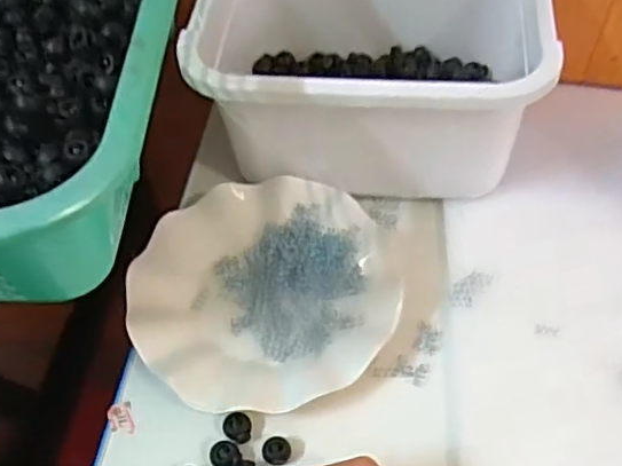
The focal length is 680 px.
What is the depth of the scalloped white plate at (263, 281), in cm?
46.7
